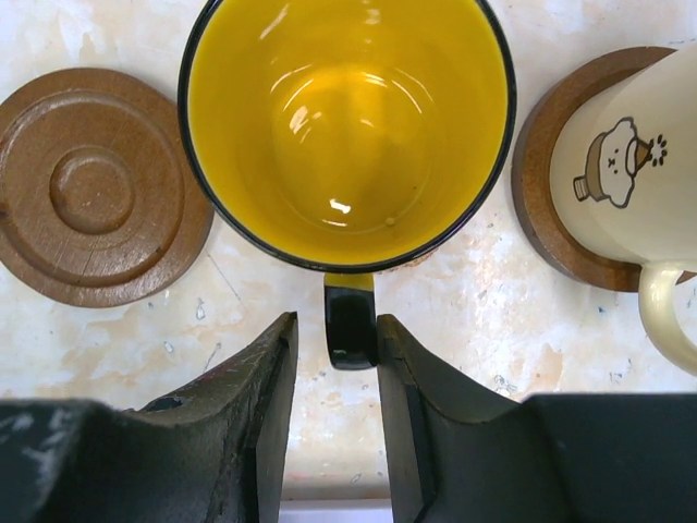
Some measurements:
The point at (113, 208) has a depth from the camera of 200 millimetres.
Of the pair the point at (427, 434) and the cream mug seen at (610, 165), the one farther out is the cream mug seen at (610, 165).
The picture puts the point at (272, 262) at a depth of 206 millimetres.
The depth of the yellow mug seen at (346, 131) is 177 millimetres.
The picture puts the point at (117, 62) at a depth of 198 millimetres.
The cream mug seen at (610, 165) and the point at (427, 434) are 128 millimetres apart.
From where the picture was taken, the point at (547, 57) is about 197 millimetres away.
